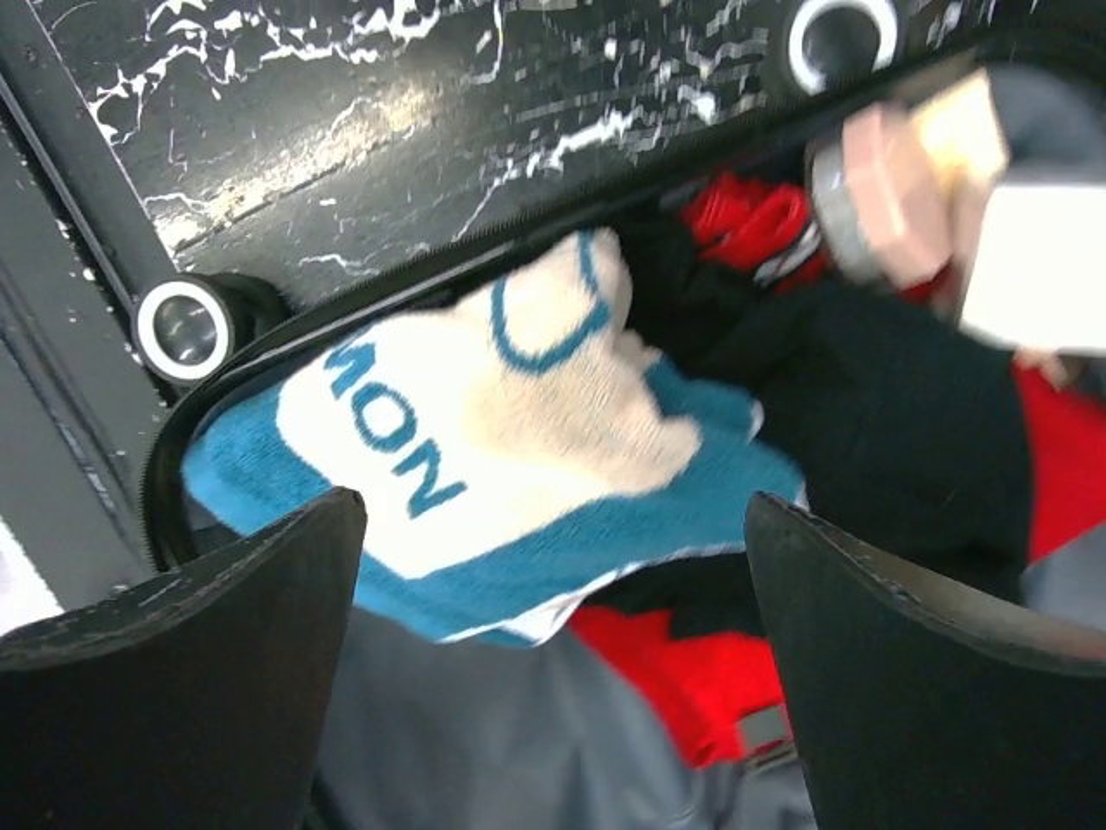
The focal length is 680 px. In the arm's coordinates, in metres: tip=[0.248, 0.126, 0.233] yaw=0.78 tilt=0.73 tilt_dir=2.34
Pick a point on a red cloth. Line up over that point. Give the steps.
Red cloth: pixel (700, 683)
Where the gripper would land: (553, 470)
Offset right in the image ≈ 0.074 m
Offset up in the image ≈ -0.147 m
Image right, in the arm's axes = (cos(yaw), sin(yaw)) = (cos(0.78), sin(0.78)) = (0.711, 0.703)
Image up, in the arm's axes = (-sin(yaw), cos(yaw)) = (-0.703, 0.711)
Move = offset right × image right + offset up × image up = 0.074 × (0.711, 0.703) + (-0.147) × (-0.703, 0.711) = (0.156, -0.052) m
Goal = tip + move = (0.248, 0.126) + (0.156, -0.052) = (0.404, 0.074) m
Length of the move = √(0.156² + (-0.052)²) = 0.164 m
Lined up before the move (within 0.02 m)? 0.164 ≥ 0.02, so no
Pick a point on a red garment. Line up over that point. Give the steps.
Red garment: pixel (750, 225)
Where the gripper would land: (553, 470)
Offset right in the image ≈ 0.076 m
Offset up in the image ≈ 0.078 m
Image right, in the arm's axes = (cos(yaw), sin(yaw)) = (cos(0.78), sin(0.78)) = (0.711, 0.703)
Image up, in the arm's axes = (-sin(yaw), cos(yaw)) = (-0.703, 0.711)
Move = offset right × image right + offset up × image up = 0.076 × (0.711, 0.703) + 0.078 × (-0.703, 0.711) = (-0.001, 0.109) m
Goal = tip + move = (0.248, 0.126) + (-0.001, 0.109) = (0.247, 0.235) m
Length of the move = √((-0.001)² + 0.109²) = 0.109 m
Lined up before the move (within 0.02 m)? 0.109 ≥ 0.02, so no
